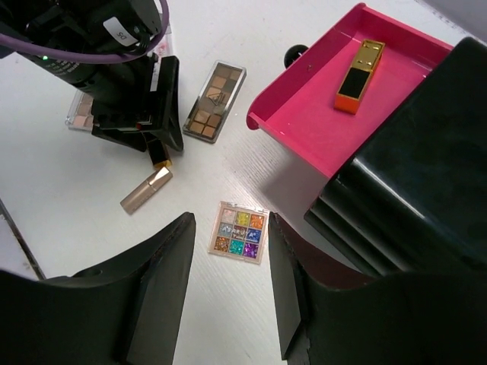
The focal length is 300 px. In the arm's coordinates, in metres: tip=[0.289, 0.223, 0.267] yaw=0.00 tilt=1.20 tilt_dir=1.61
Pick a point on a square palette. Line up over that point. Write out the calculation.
Square palette: at (240, 226)
Where the gripper would land: (253, 259)
Gap right in the image ≈ -0.017 m
Gap up in the image ≈ 0.042 m
Image right, in the arm's axes = (cos(yaw), sin(yaw)) = (cos(0.00), sin(0.00)) = (1.000, 0.000)
Image up, in the arm's axes = (-sin(yaw), cos(yaw)) = (0.000, 1.000)
Move = gap right * image right + gap up * image up = -0.017 * (1.000, 0.000) + 0.042 * (0.000, 1.000) = (-0.017, 0.042) m
New position = tip + move = (0.289, 0.223) + (-0.017, 0.042) = (0.272, 0.265) m
Length of the move = sqrt((-0.017)^2 + 0.042^2) = 0.045 m
Lined up to begin with (within 0.02 m)? 0.045 >= 0.02, so no
